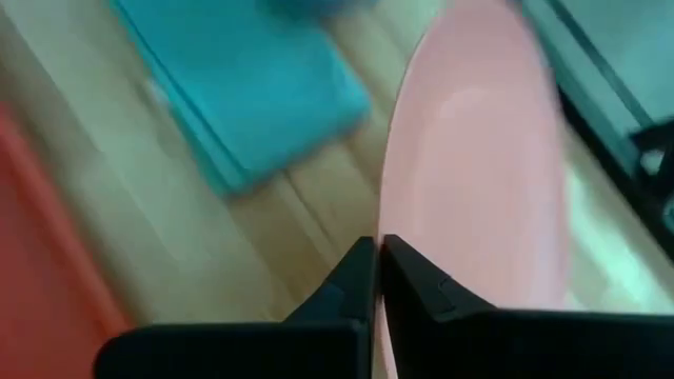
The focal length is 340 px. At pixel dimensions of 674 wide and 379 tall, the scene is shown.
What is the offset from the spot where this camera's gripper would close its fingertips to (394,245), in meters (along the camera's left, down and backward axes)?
(-0.004, -0.003, 0.015)

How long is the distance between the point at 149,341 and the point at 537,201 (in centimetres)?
21.3

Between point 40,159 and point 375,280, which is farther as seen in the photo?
point 40,159

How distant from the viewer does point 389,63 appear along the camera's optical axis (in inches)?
10.79

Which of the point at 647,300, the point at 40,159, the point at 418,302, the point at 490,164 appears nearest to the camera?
the point at 418,302

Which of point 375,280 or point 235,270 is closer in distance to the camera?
point 375,280

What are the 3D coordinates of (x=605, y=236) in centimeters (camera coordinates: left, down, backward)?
(-21.4, 3.7, -27.6)

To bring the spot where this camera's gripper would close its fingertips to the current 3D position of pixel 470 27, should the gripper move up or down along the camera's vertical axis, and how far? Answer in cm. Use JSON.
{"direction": "up", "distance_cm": 8.8}

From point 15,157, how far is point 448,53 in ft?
0.81

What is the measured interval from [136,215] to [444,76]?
7.75 inches

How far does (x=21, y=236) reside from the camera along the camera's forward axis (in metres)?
0.20

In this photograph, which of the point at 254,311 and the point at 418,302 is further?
the point at 254,311

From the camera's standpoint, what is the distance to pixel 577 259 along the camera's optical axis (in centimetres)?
26.6

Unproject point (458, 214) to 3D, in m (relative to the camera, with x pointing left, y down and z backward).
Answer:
(-0.051, 0.010, -0.151)

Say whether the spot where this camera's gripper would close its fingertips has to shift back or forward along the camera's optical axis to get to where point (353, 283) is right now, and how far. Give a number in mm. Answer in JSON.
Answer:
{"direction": "back", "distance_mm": 38}

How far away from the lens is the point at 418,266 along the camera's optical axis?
80mm

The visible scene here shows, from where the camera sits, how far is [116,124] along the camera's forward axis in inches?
8.73

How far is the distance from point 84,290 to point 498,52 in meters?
0.26

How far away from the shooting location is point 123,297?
201 millimetres

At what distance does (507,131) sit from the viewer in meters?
0.18

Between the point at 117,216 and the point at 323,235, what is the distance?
0.428 ft

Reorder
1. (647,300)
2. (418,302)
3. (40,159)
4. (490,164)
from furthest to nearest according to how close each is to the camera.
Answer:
(647,300)
(40,159)
(490,164)
(418,302)

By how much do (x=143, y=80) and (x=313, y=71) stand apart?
0.12 m

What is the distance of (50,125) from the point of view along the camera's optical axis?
0.700 feet

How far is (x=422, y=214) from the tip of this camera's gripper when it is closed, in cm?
3.4

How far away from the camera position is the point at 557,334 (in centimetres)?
3.4

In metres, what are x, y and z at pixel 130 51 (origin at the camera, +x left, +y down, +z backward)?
(0.148, -0.097, -0.234)
